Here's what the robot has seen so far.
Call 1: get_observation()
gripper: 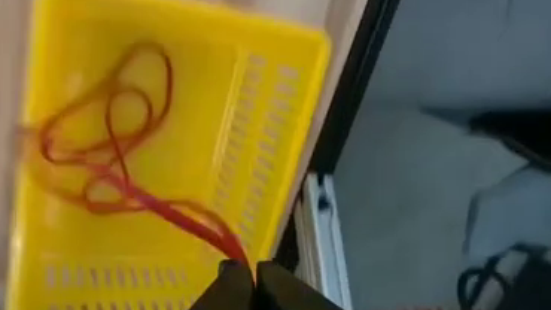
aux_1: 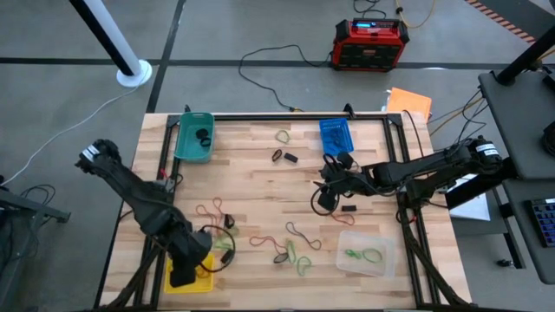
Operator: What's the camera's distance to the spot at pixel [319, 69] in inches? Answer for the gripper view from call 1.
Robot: 8.0
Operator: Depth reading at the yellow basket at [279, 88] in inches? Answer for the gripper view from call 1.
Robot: 8.7
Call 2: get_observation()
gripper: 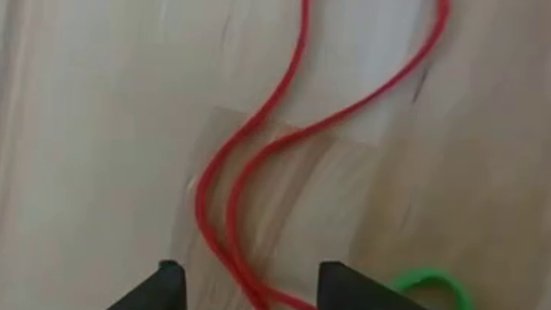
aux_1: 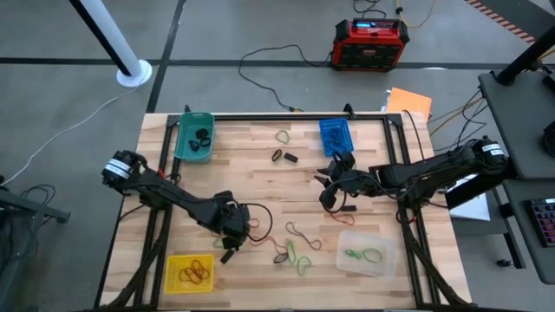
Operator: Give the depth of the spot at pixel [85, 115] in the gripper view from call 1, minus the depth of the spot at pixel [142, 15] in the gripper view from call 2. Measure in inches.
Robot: 3.9
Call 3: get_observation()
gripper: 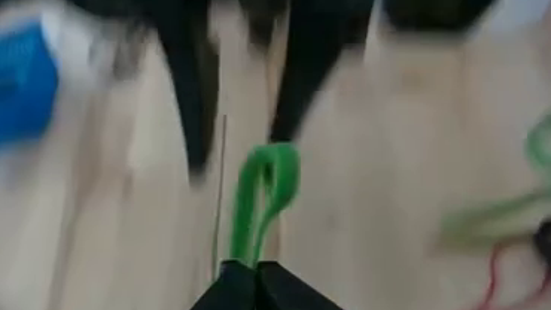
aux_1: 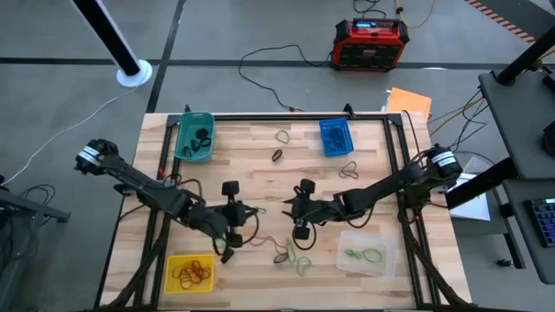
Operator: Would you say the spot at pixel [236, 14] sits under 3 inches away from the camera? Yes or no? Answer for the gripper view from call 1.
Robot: no
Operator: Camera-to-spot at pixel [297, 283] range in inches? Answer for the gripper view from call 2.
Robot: 4.7
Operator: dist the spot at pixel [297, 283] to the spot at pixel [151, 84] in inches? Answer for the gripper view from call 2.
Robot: 2.4
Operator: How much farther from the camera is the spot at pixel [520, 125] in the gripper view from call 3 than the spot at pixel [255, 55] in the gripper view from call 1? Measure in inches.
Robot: 3.7
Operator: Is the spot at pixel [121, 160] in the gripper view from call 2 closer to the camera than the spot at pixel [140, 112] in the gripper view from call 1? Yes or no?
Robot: yes
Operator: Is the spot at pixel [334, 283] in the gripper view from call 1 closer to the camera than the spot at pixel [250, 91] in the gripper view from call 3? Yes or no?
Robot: yes
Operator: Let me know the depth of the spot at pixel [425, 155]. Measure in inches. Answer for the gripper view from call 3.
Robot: 13.0
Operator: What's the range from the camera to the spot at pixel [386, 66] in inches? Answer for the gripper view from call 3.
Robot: 15.3
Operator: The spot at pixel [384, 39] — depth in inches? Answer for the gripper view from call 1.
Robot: 11.5
